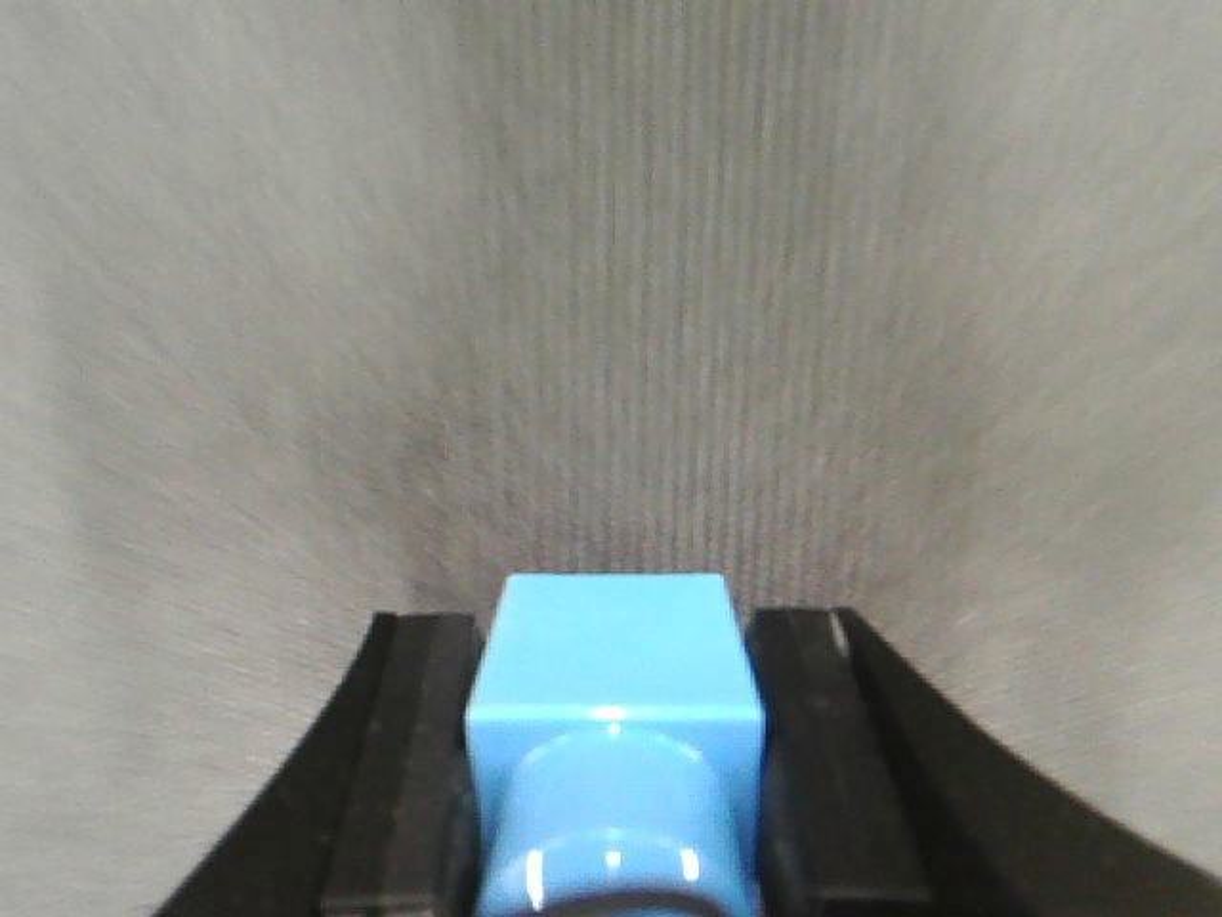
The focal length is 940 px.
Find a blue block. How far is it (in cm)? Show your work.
Location: (617, 715)
Edges: (468, 746), (760, 746)
Apparent size = 760 - 468 = 292 px
Actual size ≈ 2.7 cm
Distance = focal length * actual size / apparent size = 940 * 2.7 / 292 = 8.7 cm
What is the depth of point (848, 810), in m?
0.078
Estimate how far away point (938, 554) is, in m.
0.131
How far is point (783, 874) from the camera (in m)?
0.077
